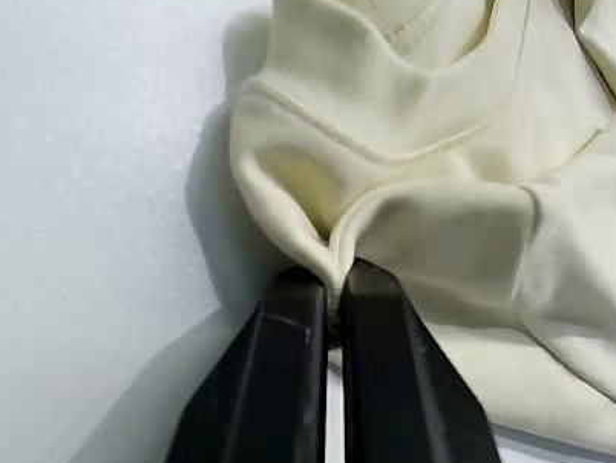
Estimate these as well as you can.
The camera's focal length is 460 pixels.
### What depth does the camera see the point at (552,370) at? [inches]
approx. 4.8 in

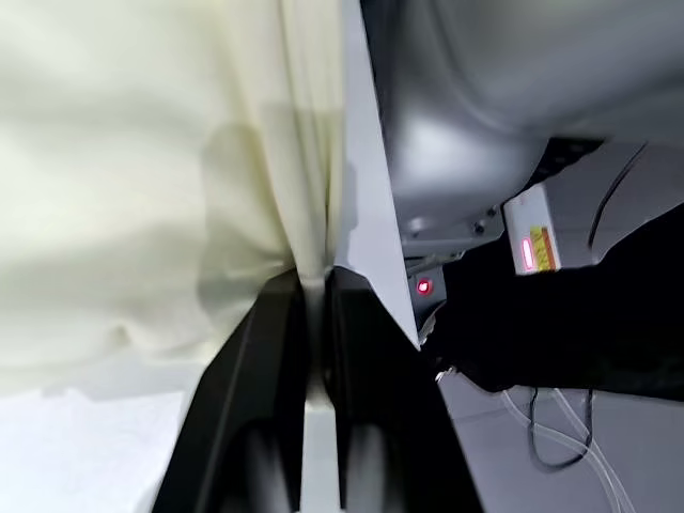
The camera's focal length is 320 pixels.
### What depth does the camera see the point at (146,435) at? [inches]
approx. 3.8 in

